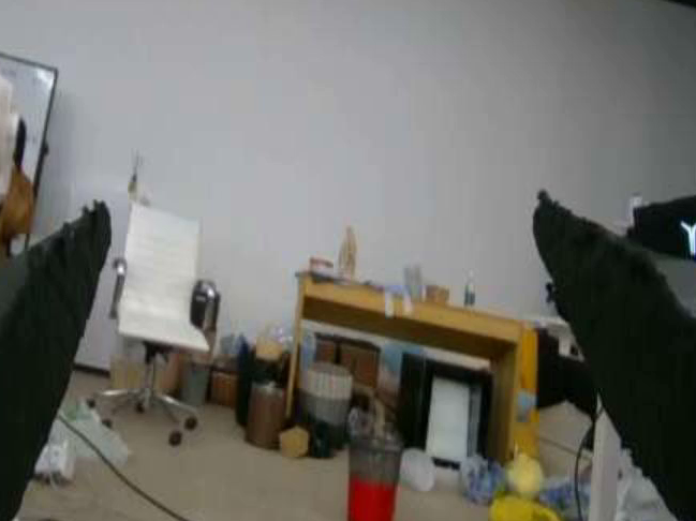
Quick one: depth of the point at (70,50)? Answer in metres. Reply in plain English. The estimated depth of the point at (70,50) from the camera is 3.74 metres.
Depth reading at the point at (372,17)? Answer in metres. Reply in plain English. Seen from the camera, the point at (372,17) lies at a depth of 4.31 metres.
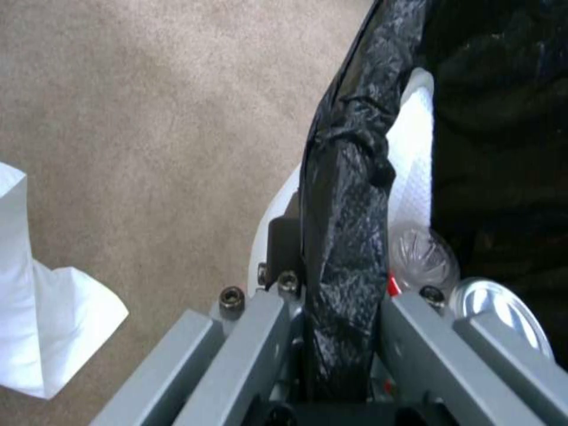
Quick one: depth of the point at (35,245)? Answer in metres. Reply in plain English. The estimated depth of the point at (35,245) from the camera is 0.42 metres.
Depth reading at the point at (527,150)? Answer in metres. Reply in plain English. Seen from the camera, the point at (527,150) lies at a depth of 0.19 metres.
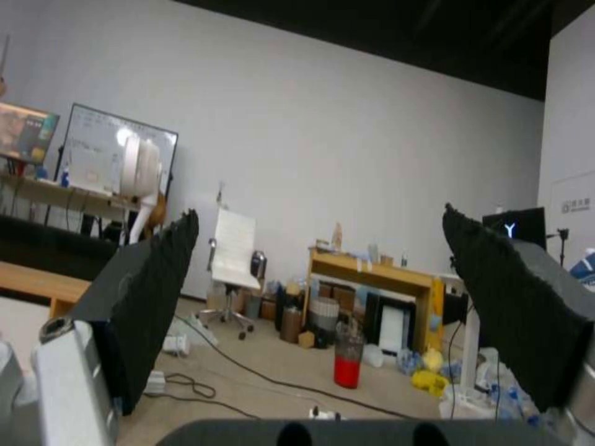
Quick one: depth of the point at (303,391)? Answer in metres. Reply in plain English. The estimated depth of the point at (303,391) from the camera is 1.98 metres.
Depth reading at the point at (72,59)? Answer in metres. Reply in plain English. Seen from the camera, the point at (72,59) lies at a depth of 4.18 metres.
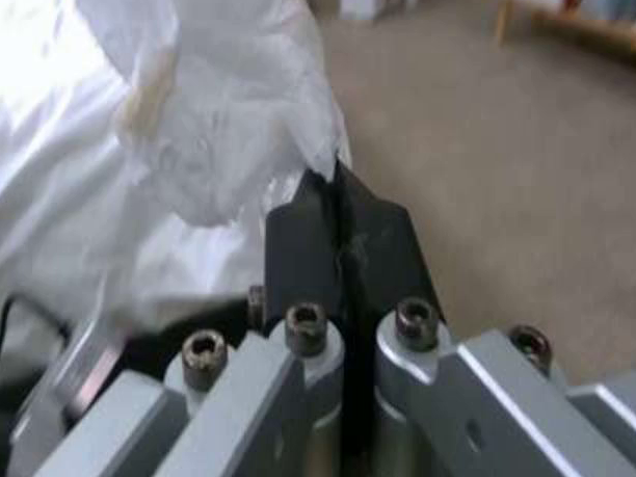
Quick one: depth of the point at (467,160)? Answer in metres. Reply in plain English. The estimated depth of the point at (467,160) from the camera is 1.48 metres.
Depth reading at the point at (51,282)? Answer in metres. Reply in plain English. Seen from the camera, the point at (51,282) lies at a depth of 0.50 metres.
